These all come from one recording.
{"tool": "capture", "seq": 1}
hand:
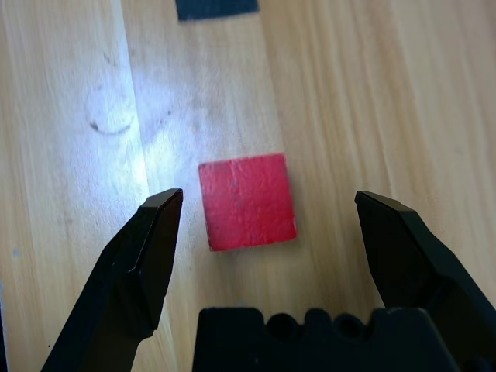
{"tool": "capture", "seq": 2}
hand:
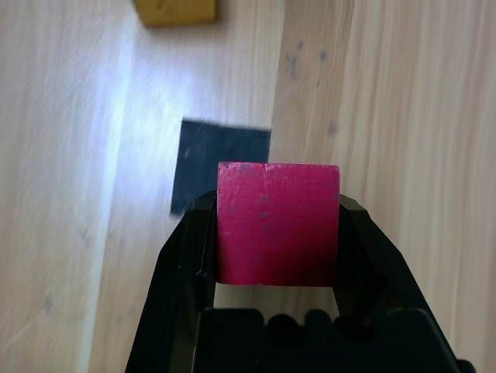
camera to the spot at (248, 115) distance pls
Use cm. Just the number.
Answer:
16.9
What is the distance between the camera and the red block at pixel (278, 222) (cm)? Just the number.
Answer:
9.5
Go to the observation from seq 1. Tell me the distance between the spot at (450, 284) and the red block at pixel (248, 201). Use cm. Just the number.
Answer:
8.1
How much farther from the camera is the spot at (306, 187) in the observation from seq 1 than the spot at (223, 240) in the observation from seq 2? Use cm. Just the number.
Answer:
7.8
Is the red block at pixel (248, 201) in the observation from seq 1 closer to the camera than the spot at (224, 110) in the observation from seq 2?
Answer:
yes
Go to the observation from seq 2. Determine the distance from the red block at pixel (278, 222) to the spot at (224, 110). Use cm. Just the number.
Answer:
9.2
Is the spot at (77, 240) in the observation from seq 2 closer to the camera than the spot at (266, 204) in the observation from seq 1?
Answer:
no
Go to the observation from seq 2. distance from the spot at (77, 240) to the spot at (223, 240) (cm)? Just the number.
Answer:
10.5
